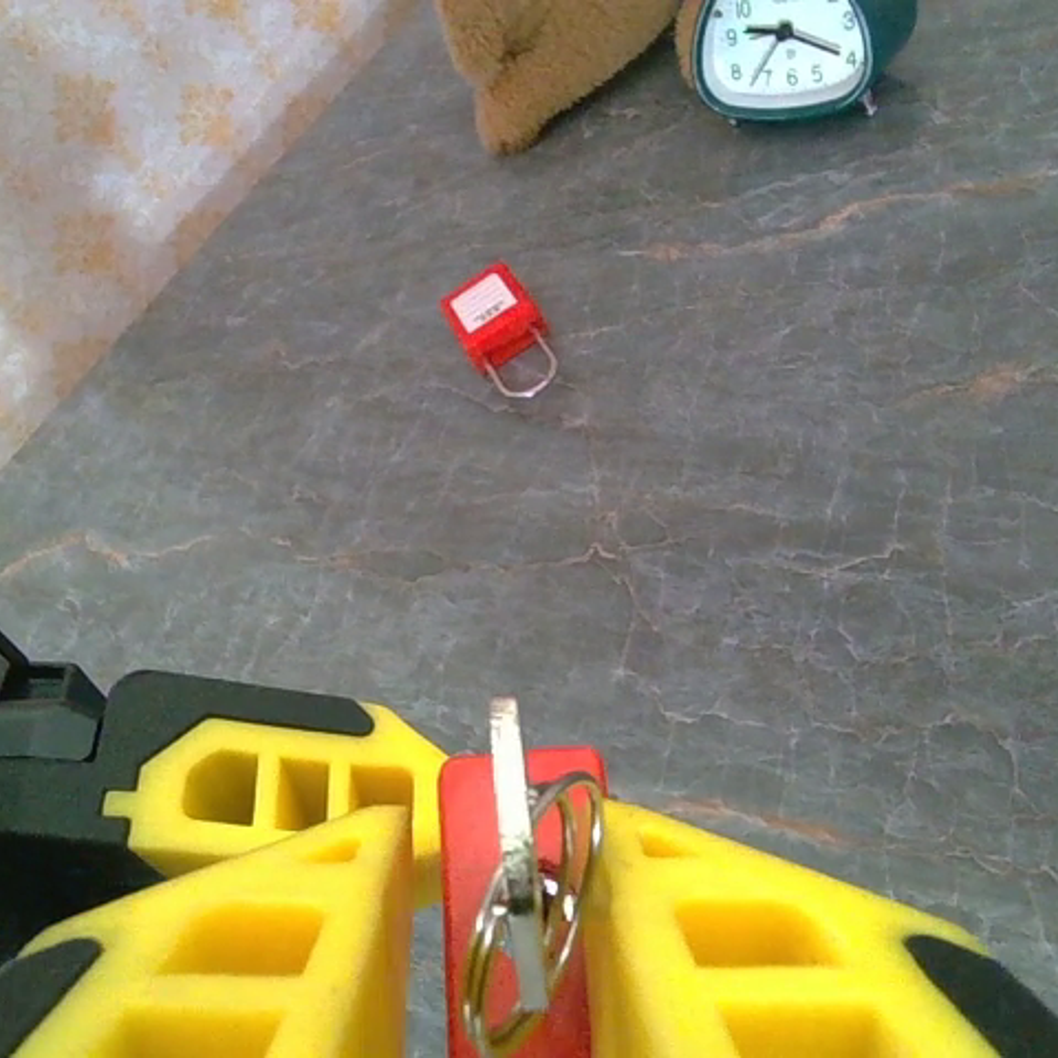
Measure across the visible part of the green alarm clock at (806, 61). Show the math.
True size: about 8.7 cm
Endpoints: (691, 61), (889, 61)
Size in pixels = 889 - 691 = 198 px
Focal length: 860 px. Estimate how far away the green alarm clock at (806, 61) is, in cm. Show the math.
Distance = focal length * true size / size in pixels = 860 * 8.7 / 198 = 37.8 cm
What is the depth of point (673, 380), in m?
0.363
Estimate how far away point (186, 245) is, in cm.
69.6
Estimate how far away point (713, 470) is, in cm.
32.9
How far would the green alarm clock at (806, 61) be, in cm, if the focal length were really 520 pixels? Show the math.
Distance = focal length * true size / size in pixels = 520 * 8.7 / 198 = 22.8 cm
